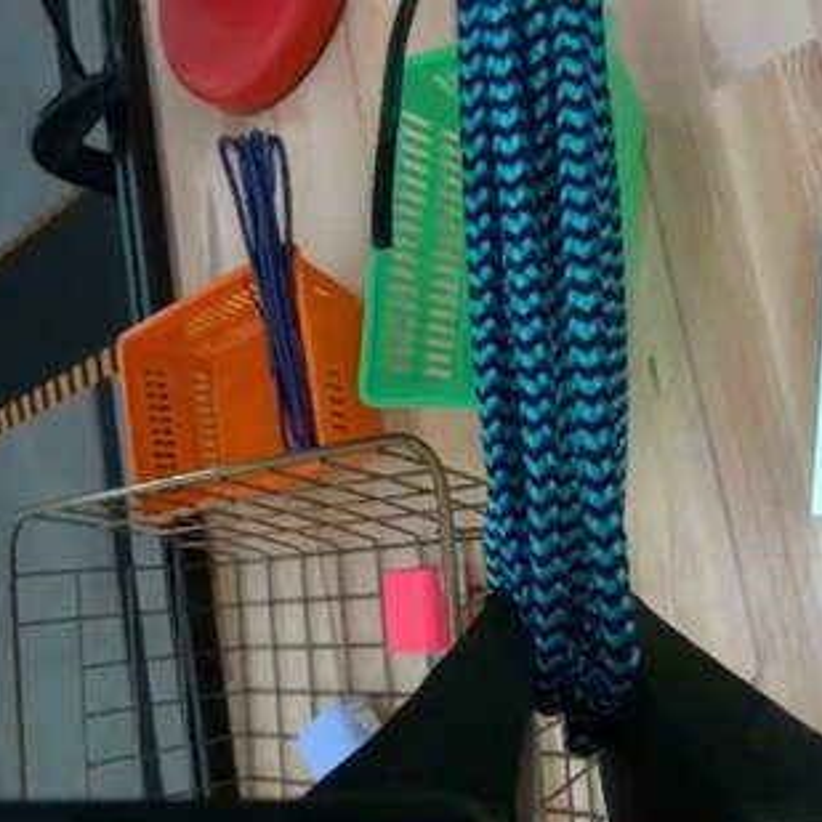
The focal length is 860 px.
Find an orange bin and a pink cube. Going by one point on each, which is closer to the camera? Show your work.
Orange bin: pixel (200, 403), depth ≈ 52.0 cm
Pink cube: pixel (413, 586), depth ≈ 39.2 cm
Comparison: 39.2 < 52.0
Answer: pink cube
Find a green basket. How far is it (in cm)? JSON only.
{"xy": [418, 368], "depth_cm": 40.2}
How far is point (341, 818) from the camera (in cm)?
3.6
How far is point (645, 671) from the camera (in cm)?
8.5
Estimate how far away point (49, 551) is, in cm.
227.0
